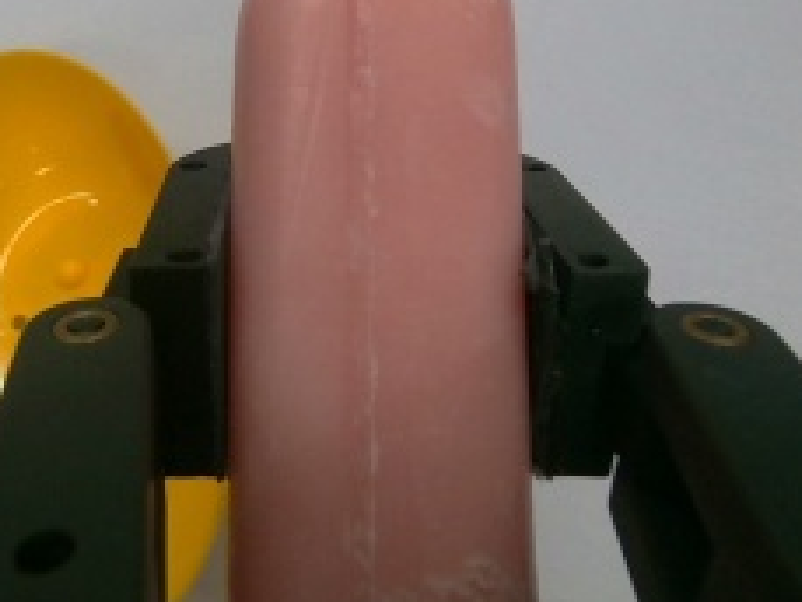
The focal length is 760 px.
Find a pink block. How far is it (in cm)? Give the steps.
Location: (376, 239)
Opposite edges: (232, 288), (520, 288)
Span in the image = 520 - 232 = 288 px
Actual span: about 3.2 cm
Distance = focal length * actual span / span in the image = 760 * 3.2 / 288 = 8.4 cm
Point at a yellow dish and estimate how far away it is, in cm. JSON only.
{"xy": [33, 162], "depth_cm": 18.6}
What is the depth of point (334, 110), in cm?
8.2
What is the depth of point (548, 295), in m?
0.080
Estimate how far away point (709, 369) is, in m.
0.068
